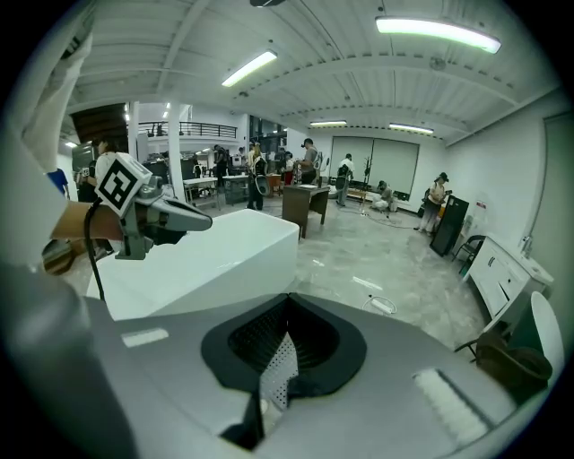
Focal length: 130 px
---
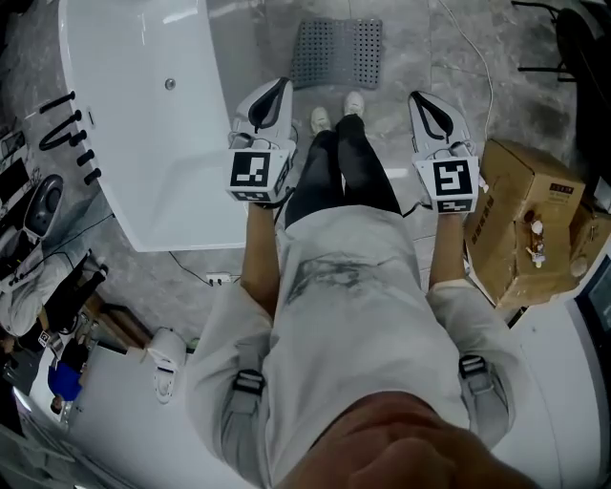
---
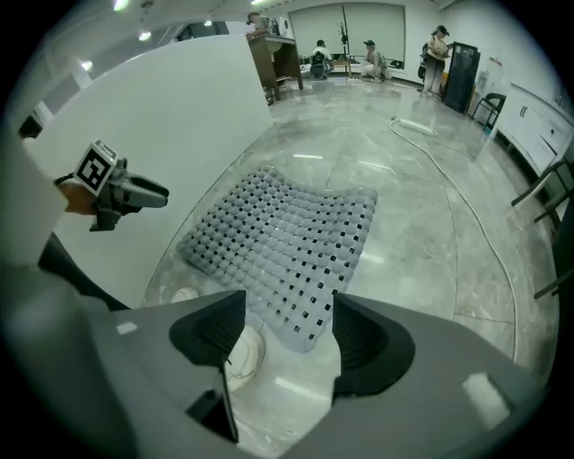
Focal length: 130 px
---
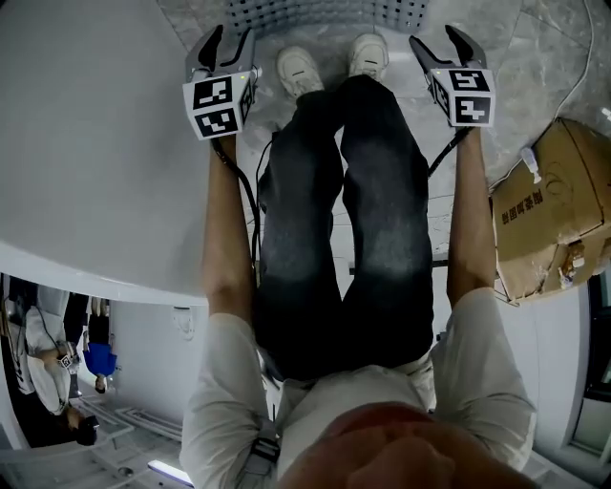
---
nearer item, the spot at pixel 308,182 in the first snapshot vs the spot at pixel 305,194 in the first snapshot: the spot at pixel 305,194 in the first snapshot
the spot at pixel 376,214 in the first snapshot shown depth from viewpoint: 3.55 m
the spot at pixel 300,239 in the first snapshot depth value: 2.06 m
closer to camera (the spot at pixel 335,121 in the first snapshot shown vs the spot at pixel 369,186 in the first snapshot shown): the spot at pixel 335,121 in the first snapshot shown
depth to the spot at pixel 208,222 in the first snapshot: 0.22 m
